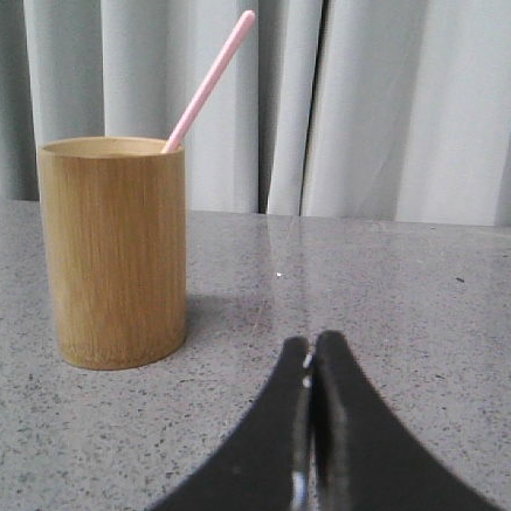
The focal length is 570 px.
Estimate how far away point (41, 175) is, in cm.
32.4
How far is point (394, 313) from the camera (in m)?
0.44
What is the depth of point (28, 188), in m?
0.74
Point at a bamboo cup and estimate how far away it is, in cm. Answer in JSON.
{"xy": [111, 192], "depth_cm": 31.3}
